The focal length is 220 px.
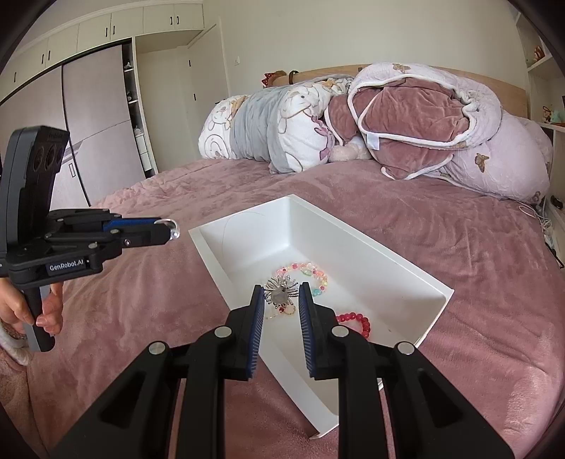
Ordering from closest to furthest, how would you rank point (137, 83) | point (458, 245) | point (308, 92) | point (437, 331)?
point (437, 331), point (458, 245), point (308, 92), point (137, 83)

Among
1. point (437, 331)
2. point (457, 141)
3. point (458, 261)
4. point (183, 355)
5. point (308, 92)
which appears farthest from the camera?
point (308, 92)

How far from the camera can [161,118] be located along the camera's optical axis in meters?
2.18

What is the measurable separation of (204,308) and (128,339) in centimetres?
13.5

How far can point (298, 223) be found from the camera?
0.36 m

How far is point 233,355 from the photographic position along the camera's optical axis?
69 mm

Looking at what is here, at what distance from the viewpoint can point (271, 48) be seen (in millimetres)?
1301

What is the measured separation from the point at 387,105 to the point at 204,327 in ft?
2.62

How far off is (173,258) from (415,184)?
723mm

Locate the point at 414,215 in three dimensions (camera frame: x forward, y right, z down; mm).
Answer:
(470, 329, -48)

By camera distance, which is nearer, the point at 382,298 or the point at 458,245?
the point at 382,298

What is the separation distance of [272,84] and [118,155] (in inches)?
63.98

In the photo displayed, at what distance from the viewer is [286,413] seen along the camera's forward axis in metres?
0.17

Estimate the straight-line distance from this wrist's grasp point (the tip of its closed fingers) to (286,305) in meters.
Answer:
0.18

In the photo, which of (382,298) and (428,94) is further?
(428,94)

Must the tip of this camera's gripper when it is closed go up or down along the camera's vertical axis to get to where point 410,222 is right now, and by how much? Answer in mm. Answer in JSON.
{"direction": "up", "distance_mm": 66}

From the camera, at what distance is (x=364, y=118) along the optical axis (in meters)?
0.67

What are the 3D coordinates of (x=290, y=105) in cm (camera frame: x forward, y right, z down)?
(65.9, 2.7, -45.0)

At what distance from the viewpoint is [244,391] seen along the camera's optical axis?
0.19m

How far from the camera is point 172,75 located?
2.03 meters

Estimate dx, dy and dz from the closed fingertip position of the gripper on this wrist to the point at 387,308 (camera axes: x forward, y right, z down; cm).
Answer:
(11.0, 13.1, 5.6)

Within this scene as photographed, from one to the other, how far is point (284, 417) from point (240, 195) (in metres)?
0.55

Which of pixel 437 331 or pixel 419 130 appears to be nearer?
pixel 437 331

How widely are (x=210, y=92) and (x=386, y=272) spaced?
2745 mm

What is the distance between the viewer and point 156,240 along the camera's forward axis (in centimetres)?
15.5

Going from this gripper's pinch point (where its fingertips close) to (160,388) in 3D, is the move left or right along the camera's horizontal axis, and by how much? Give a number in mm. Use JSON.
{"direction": "left", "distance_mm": 39}

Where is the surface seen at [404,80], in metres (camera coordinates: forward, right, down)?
(0.534, 0.436, -0.552)
